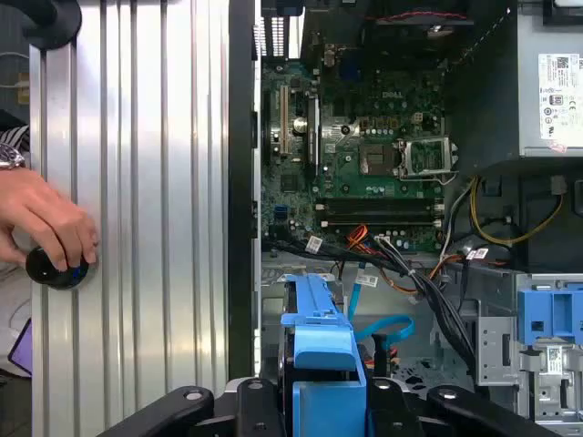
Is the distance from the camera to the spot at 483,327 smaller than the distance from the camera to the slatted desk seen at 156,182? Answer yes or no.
yes

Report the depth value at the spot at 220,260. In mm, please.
approx. 476mm

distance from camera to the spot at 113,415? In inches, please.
approx. 18.5in

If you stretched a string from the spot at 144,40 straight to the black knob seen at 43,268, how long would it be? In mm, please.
approx. 316mm

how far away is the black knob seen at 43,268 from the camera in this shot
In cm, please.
approx. 42.0cm

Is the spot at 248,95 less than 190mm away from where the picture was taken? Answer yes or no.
no

